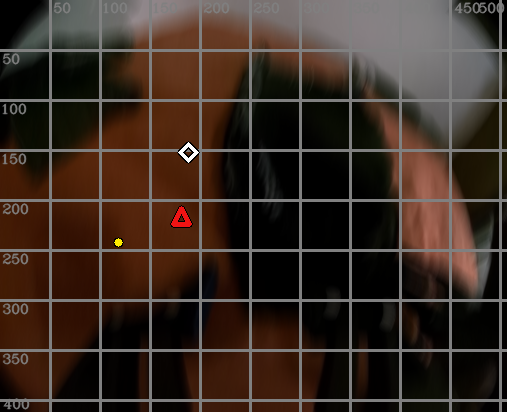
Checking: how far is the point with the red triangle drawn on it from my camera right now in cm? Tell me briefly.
Estimated at 15.0 centimeters.
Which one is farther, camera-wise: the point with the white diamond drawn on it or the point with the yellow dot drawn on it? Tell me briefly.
That would be the point with the white diamond drawn on it.
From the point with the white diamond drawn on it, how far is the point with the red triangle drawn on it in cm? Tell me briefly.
The distance is about 7.2 centimeters.
